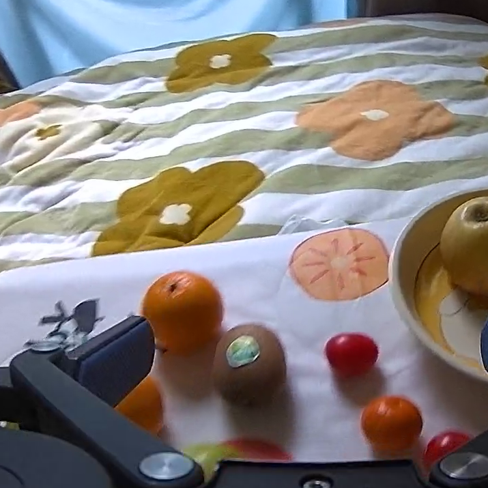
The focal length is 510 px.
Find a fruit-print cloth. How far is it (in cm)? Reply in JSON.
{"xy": [256, 278], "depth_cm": 41.3}
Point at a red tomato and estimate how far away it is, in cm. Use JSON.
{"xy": [351, 354], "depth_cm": 32.4}
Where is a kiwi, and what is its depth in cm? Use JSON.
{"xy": [248, 363], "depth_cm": 30.7}
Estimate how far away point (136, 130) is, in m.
1.03
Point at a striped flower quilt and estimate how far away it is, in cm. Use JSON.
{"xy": [222, 141], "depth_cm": 93.0}
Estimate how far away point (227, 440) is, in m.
0.30
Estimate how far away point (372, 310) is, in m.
0.38
